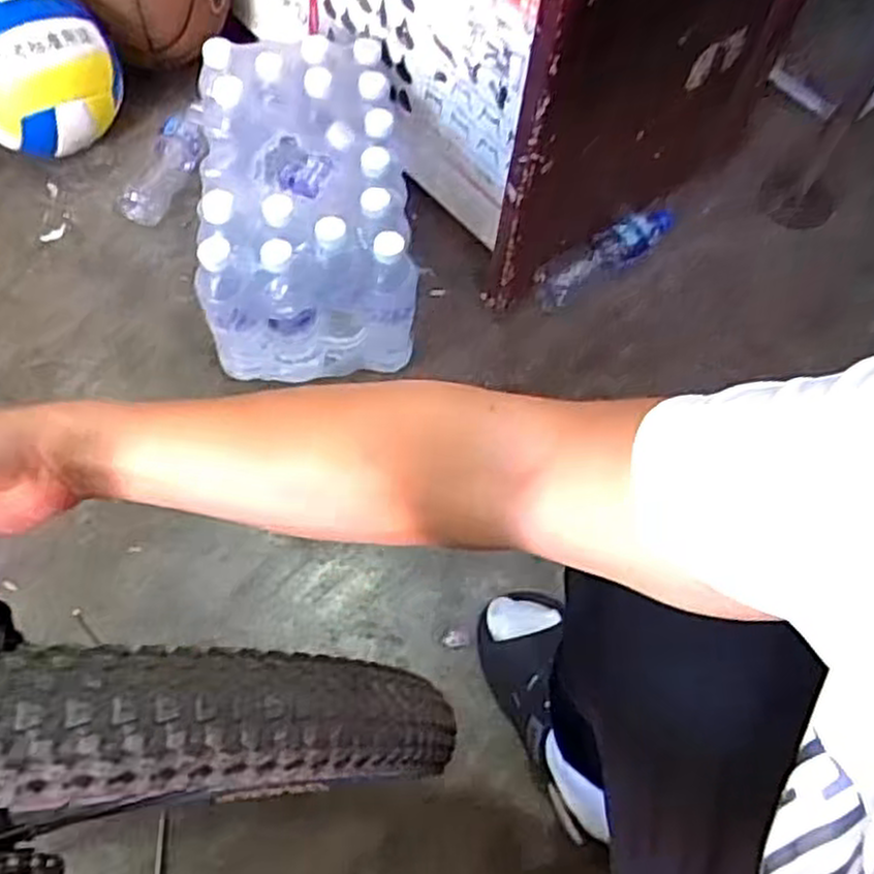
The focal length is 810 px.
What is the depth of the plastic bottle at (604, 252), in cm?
109.1
